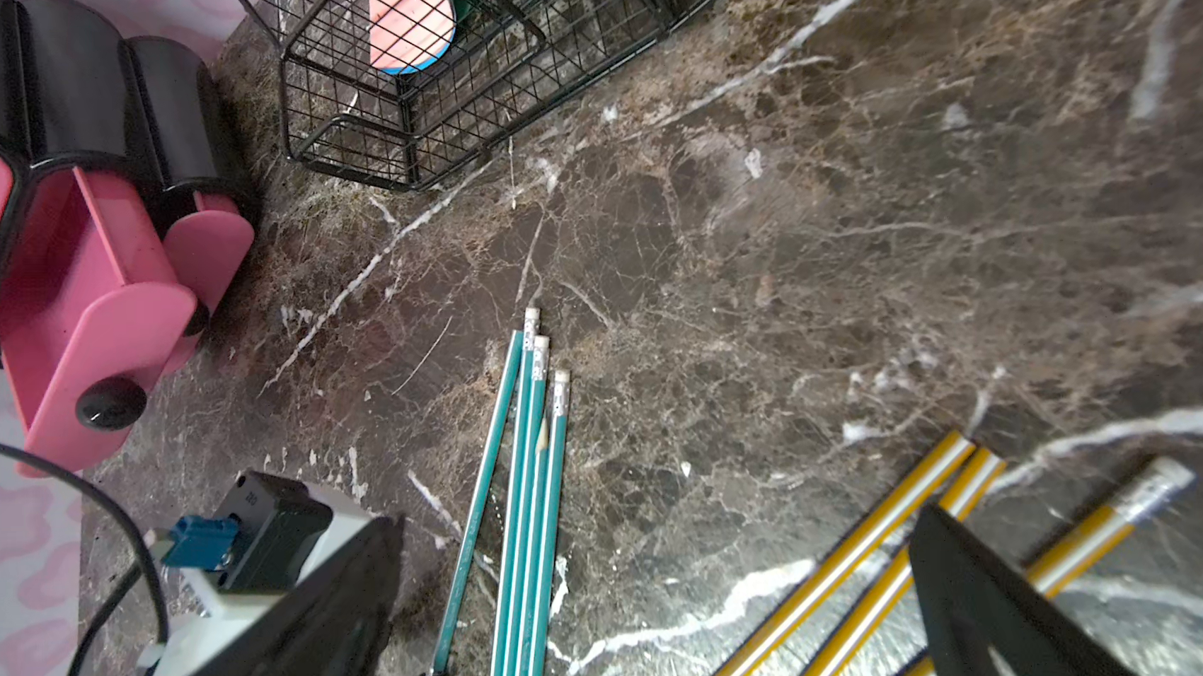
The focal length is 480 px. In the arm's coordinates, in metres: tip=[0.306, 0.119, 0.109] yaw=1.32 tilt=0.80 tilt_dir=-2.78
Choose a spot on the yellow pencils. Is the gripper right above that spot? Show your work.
Yellow pencils: pixel (857, 547)
Where the gripper would land: (777, 460)
Offset right in the picture ~ 0.026 m
Offset up in the picture ~ -0.023 m
Picture right, in the arm's axes = (cos(yaw), sin(yaw)) = (cos(1.32), sin(1.32)) = (0.248, 0.969)
Picture up, in the arm's axes = (-sin(yaw), cos(yaw)) = (-0.969, 0.248)
Move = offset right * picture right + offset up * picture up = 0.026 * (0.248, 0.969) + (-0.023) * (-0.969, 0.248) = (0.029, 0.019) m
New position = tip + move = (0.306, 0.119) + (0.029, 0.019) = (0.335, 0.138) m
Length of the move = sqrt(0.029**2 + 0.019**2) = 0.035 m
Lined up (within 0.02 m)? 0.035 >= 0.02, so no
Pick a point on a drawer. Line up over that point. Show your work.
Drawer: pixel (94, 304)
Where the gripper would land: (777, 460)
Offset right in the picture ~ -0.346 m
Offset up in the picture ~ 0.059 m
Picture right, in the arm's axes = (cos(yaw), sin(yaw)) = (cos(1.32), sin(1.32)) = (0.248, 0.969)
Picture up, in the arm's axes = (-sin(yaw), cos(yaw)) = (-0.969, 0.248)
Move = offset right * picture right + offset up * picture up = -0.346 * (0.248, 0.969) + 0.059 * (-0.969, 0.248) = (-0.143, -0.321) m
New position = tip + move = (0.306, 0.119) + (-0.143, -0.321) = (0.163, -0.202) m
Length of the move = sqrt((-0.143)**2 + (-0.321)**2) = 0.351 m
Lined up before moving (within 0.02 m)? 0.351 >= 0.02, so no
